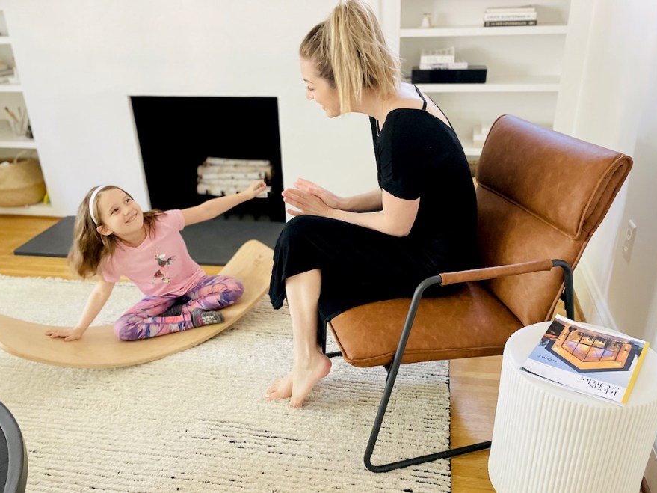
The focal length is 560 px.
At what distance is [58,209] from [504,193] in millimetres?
2842

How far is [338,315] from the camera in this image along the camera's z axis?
1549mm

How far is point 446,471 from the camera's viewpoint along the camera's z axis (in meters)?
1.54

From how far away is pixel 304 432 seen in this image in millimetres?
1712

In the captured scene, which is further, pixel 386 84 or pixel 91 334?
pixel 91 334

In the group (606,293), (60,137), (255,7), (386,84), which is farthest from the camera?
(60,137)

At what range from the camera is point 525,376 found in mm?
1186

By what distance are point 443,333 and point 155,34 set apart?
2.30 m

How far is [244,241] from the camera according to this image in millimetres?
3089

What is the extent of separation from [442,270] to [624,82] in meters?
1.05

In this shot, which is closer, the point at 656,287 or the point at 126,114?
the point at 656,287

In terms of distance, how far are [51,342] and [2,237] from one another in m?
1.56

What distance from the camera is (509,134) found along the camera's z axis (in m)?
1.68

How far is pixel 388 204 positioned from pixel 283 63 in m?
1.65

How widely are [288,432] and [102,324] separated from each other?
42.1 inches

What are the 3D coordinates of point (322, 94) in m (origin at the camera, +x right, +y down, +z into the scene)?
(-0.02, -0.42, 1.55)

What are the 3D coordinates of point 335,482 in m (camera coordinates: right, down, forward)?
(0.02, 0.64, 1.53)

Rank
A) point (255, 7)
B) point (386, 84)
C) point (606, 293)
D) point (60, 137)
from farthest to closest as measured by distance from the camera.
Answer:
point (60, 137)
point (255, 7)
point (606, 293)
point (386, 84)

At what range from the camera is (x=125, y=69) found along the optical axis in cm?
304

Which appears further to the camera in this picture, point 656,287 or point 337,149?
point 337,149

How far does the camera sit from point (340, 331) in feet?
4.92

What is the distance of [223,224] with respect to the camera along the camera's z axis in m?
3.32

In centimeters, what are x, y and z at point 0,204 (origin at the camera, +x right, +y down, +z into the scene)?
(-199, -25, 348)
